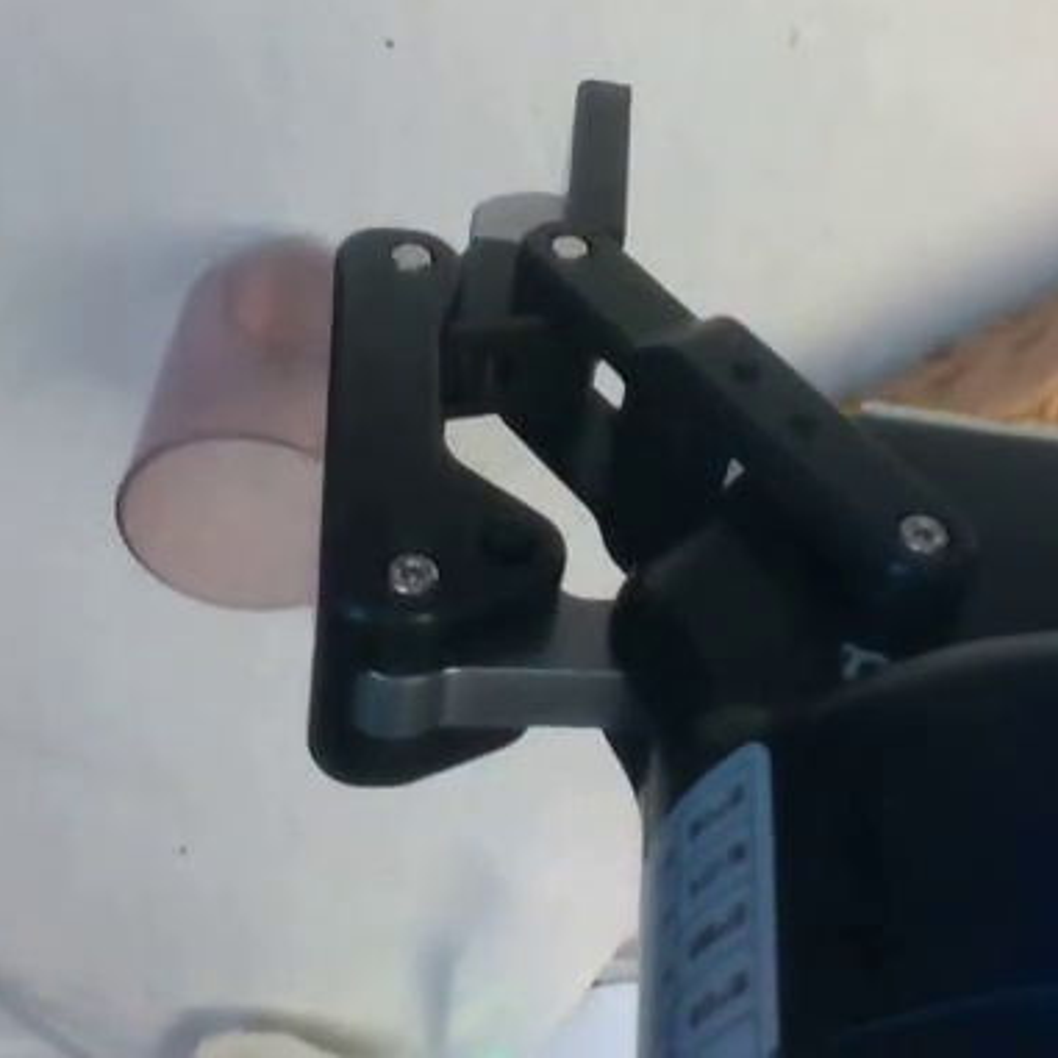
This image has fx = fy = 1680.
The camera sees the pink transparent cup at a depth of forty-five centimetres.
